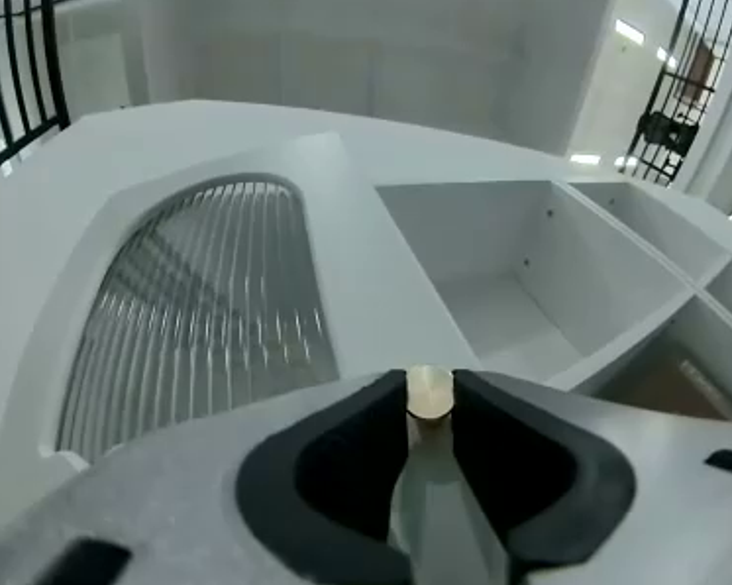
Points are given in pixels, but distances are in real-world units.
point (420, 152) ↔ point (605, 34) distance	15.6 ft
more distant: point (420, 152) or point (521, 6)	Point (521, 6)
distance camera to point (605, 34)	8.0 ft
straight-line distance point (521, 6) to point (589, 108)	7.1 ft
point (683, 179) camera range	7.1 ft
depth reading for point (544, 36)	9.8 ft
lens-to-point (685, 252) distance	1.4 ft
